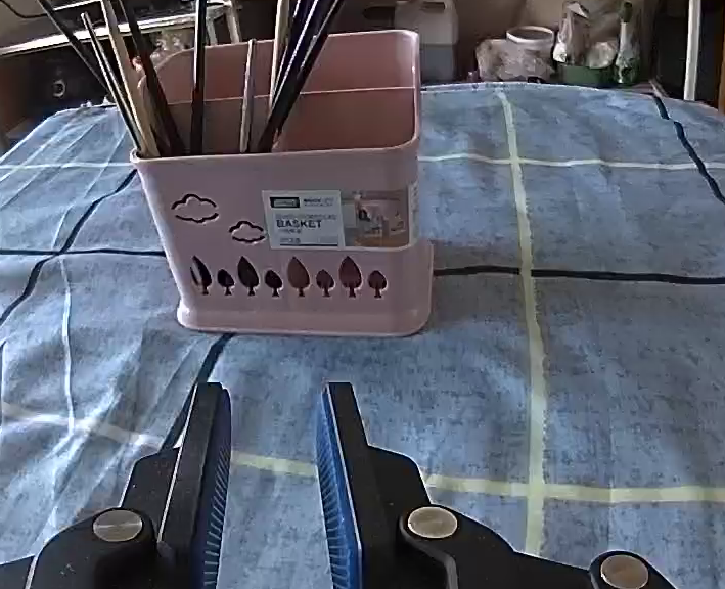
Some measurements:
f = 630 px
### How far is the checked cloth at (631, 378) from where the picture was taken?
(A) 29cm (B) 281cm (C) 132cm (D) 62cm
(A)

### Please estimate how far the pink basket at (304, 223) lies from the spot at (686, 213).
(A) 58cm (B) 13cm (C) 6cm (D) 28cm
(D)

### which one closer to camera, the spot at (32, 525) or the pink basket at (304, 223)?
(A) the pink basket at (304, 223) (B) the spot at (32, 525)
(B)

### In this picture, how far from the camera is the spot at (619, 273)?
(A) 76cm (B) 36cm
(B)

